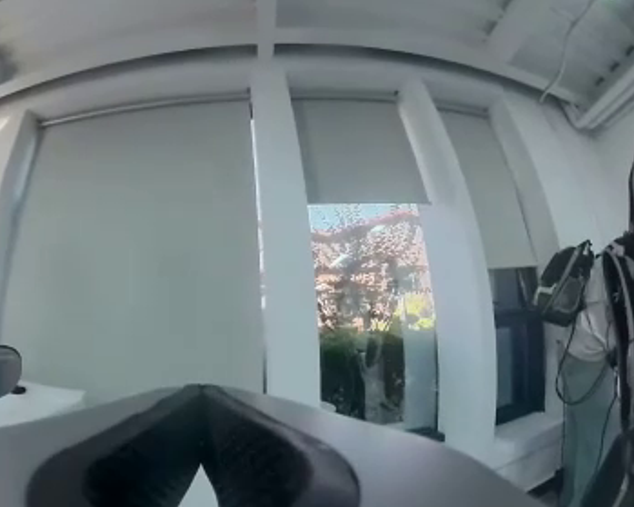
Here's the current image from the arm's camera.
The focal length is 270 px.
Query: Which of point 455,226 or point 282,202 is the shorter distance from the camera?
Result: point 282,202
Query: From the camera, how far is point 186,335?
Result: 1.15 m
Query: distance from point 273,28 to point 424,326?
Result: 1.81 m
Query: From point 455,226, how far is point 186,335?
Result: 1.49 m
